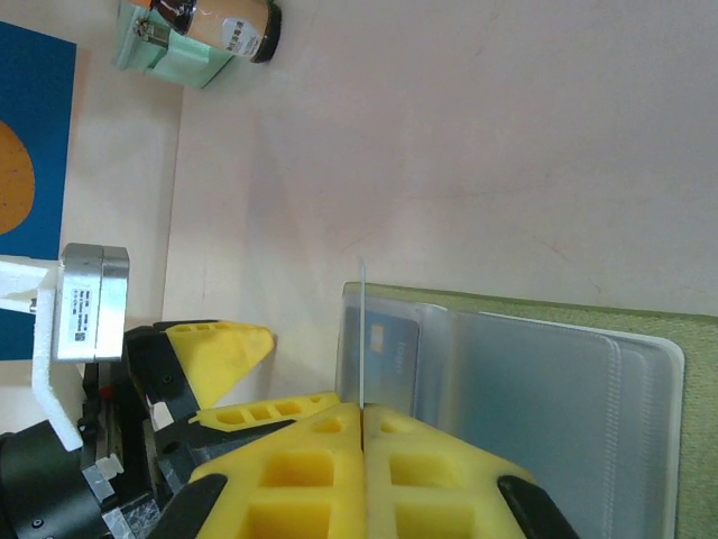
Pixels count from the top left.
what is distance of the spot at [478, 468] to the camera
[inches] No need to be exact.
3 in

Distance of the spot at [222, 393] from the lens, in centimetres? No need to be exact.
27 cm

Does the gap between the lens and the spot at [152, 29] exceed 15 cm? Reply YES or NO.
YES

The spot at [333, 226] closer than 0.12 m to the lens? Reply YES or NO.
NO

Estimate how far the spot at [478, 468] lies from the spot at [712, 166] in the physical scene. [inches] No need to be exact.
3 in

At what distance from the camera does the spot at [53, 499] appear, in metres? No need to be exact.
0.17 m

